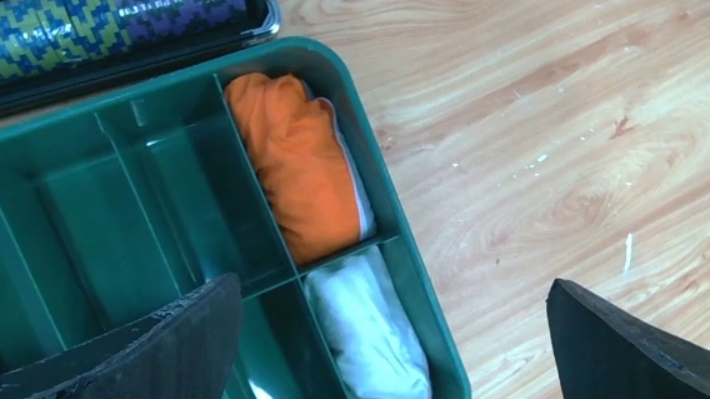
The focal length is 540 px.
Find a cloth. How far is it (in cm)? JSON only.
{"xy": [379, 357], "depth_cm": 32.5}
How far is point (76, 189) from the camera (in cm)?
32.5
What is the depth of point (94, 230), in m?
0.33
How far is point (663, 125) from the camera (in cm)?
43.8
